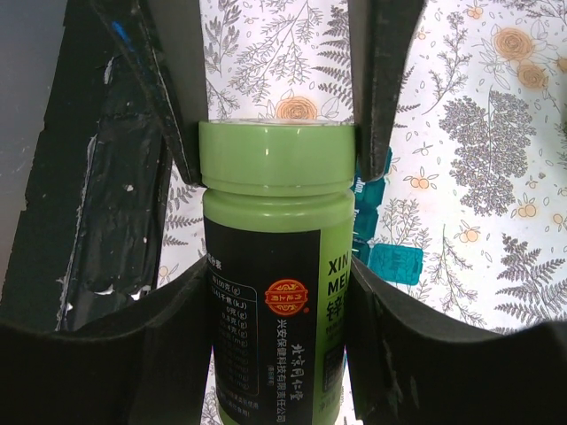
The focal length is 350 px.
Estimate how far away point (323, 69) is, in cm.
34.7
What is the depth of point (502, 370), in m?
0.04
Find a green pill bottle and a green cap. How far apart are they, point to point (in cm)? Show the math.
Green pill bottle: at (278, 198), depth ~ 9.4 cm
Green cap: at (251, 157), depth ~ 8.9 cm
Offset across the image ~ 1.3 cm
Depth offset = 9.4 - 8.9 = 0.5 cm
Distance = sqrt(offset across the image**2 + depth offset**2) = sqrt(1.3**2 + 0.5**2) = 1.4 cm
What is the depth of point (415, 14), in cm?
7.5
